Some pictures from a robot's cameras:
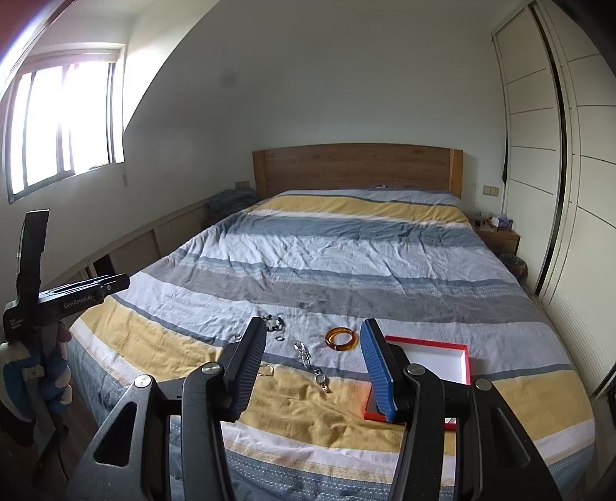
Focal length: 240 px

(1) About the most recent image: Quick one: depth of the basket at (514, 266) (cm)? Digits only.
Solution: 130
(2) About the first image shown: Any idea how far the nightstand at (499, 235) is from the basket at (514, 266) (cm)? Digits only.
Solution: 27
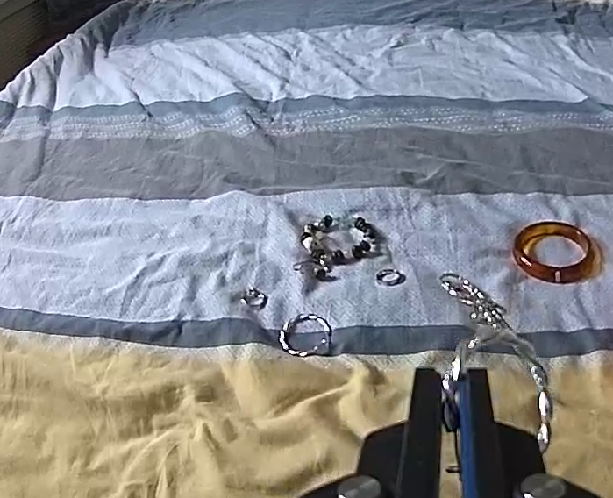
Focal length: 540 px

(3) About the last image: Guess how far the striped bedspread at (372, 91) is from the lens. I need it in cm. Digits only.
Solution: 75
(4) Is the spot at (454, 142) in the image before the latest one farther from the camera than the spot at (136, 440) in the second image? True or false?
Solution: True.
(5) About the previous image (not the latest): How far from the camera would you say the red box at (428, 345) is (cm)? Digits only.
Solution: 48
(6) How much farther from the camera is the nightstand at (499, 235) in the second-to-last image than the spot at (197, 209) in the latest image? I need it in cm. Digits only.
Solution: 86
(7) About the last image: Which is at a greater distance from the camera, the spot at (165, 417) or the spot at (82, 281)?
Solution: spot at (82, 281)
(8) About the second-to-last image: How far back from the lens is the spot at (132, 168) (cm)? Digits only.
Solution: 123
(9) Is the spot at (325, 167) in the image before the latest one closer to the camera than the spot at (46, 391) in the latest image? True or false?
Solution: False.
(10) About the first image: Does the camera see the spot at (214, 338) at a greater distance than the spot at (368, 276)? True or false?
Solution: False.
